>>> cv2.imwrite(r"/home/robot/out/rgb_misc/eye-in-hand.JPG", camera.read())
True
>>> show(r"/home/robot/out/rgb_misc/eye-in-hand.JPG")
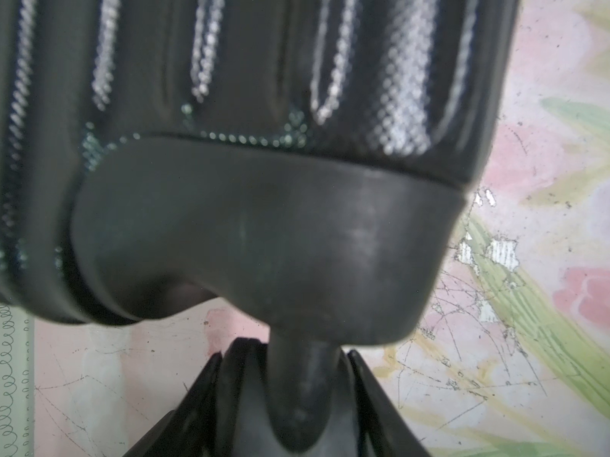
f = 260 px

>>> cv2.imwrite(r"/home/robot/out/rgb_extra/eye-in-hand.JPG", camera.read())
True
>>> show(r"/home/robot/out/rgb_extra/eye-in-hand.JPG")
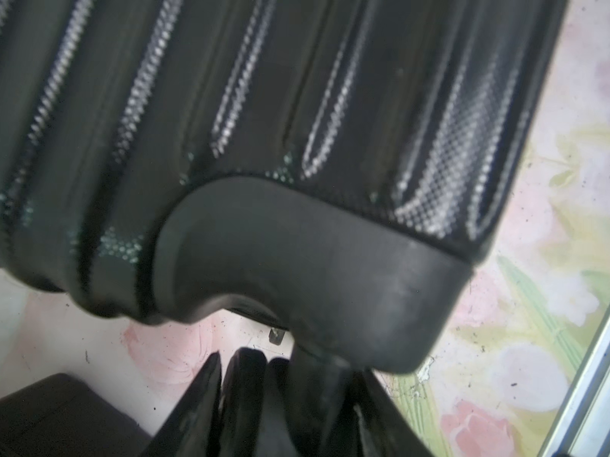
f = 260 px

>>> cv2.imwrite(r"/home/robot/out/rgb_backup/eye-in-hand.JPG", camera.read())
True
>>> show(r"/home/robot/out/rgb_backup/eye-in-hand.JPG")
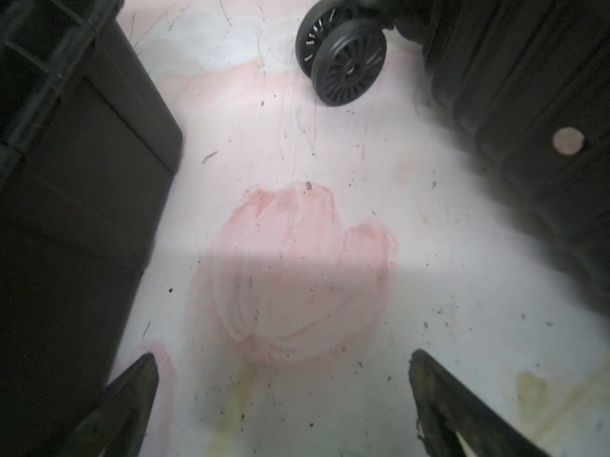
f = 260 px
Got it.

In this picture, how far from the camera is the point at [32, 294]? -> 3.7 inches
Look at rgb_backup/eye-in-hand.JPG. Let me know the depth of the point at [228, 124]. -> 7.8 inches
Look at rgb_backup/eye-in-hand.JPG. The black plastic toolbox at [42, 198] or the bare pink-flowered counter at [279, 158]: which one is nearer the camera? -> The black plastic toolbox
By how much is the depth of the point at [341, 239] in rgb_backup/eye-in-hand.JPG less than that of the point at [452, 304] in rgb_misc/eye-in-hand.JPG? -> 4.0 inches
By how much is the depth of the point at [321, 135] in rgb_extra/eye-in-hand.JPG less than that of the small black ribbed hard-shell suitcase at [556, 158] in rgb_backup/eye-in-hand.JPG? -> 2.7 inches
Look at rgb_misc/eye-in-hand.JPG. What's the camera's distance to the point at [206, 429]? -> 2.4 inches
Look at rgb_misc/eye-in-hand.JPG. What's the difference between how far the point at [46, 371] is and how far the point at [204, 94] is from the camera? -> 12.1 inches
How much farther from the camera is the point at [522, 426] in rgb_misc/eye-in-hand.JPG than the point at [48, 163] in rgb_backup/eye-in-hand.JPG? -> 6.2 inches
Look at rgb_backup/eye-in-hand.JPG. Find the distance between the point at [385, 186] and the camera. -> 6.5 inches
